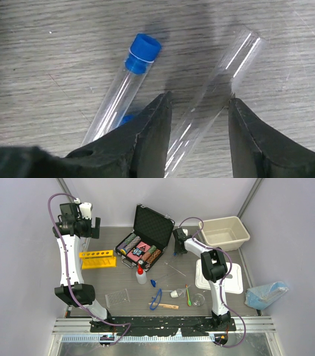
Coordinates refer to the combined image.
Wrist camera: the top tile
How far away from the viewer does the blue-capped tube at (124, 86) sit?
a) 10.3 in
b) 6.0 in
b

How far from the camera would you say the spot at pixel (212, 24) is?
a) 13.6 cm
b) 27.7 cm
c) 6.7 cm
a

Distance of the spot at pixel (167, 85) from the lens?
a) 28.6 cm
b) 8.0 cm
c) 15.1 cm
c

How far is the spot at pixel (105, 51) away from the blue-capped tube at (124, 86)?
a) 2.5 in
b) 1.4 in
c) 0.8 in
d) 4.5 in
c

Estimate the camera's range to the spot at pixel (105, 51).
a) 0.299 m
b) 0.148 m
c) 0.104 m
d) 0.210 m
b

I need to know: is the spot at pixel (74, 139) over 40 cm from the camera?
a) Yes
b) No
b

